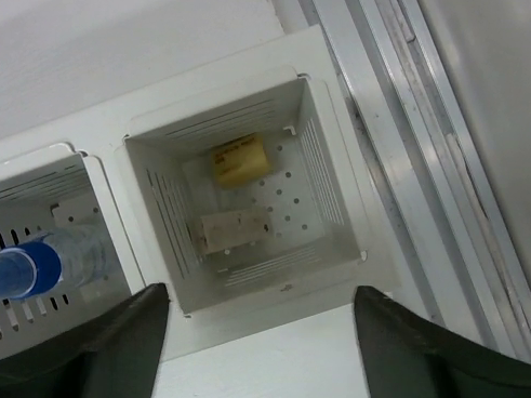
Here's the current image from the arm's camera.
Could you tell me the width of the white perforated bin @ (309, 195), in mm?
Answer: 89
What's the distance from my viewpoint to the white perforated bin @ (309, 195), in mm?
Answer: 265
